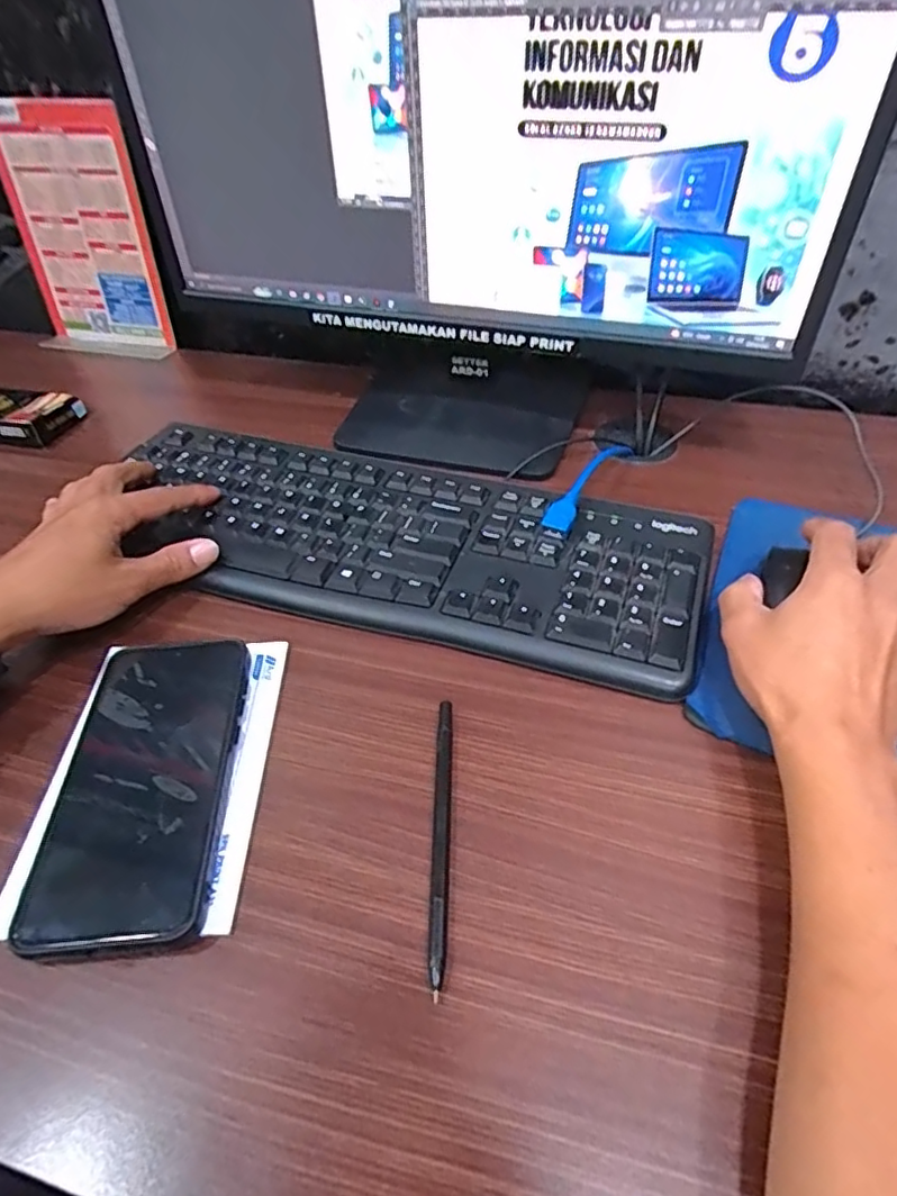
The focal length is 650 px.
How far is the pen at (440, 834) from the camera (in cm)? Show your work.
Opposite edges: (445, 702), (436, 1002)
Actual size across the line of sight ~ 14.2 cm
Size in the image = sqrt((445 - 436)**2 + (1002 - 702)**2) = 300 px
Distance from the camera = focal length * actual size / size in the image = 650 * 14.2 / 300 = 30.8 cm
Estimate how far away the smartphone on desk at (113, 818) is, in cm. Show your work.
Opposite edges: (161, 646), (99, 953)
Actual size across the line of sight ~ 15.6 cm
Size in the image = sqrt((161 - 99)**2 + (953 - 646)**2) = 313 px
Distance from the camera = focal length * actual size / size in the image = 650 * 15.6 / 313 = 32.4 cm
